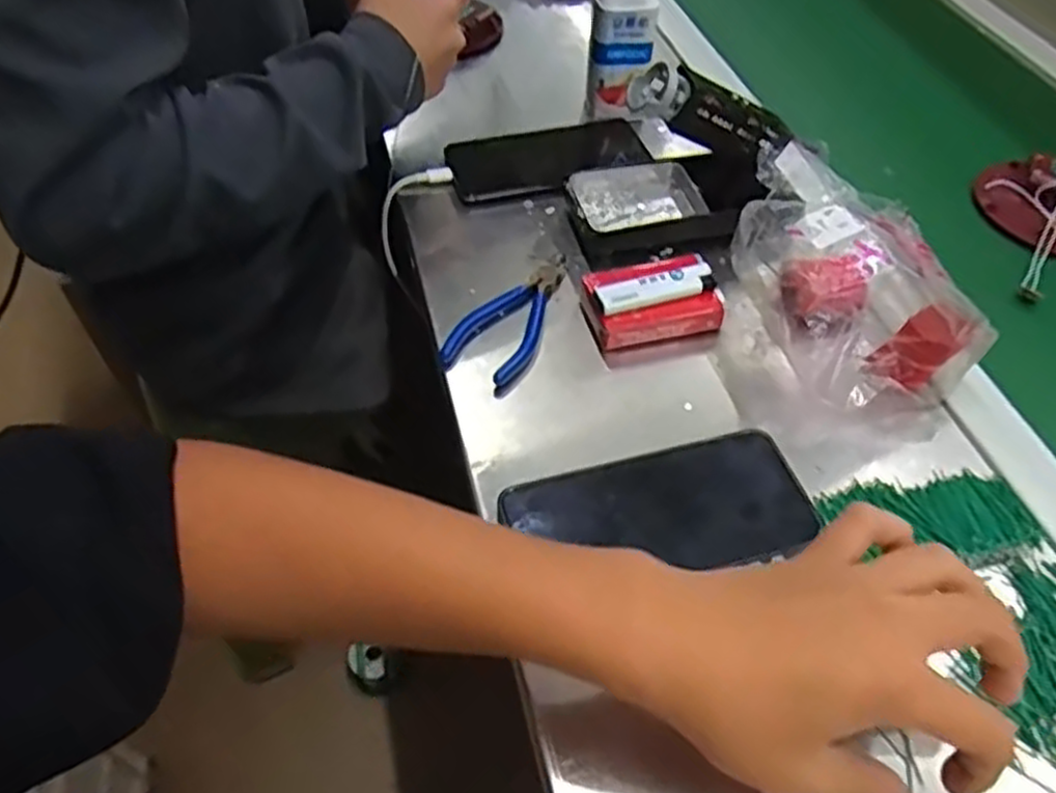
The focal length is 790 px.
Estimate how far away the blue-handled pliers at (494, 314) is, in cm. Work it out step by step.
Edges: (443, 369), (562, 257)
True size across the view: about 11.0 cm
Apparent size = sqrt((562 - 443)^2 + (369 - 257)^2) = 163 px
Depth = focal length * true size / apparent size = 790 * 11.0 / 163 = 53.3 cm
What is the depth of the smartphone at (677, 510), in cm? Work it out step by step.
Edges: (499, 522), (782, 456)
True size across the view: about 15.8 cm
Apparent size = sqrt((782 - 499)^2 + (522 - 456)^2) = 291 px
Depth = focal length * true size / apparent size = 790 * 15.8 / 291 = 42.9 cm
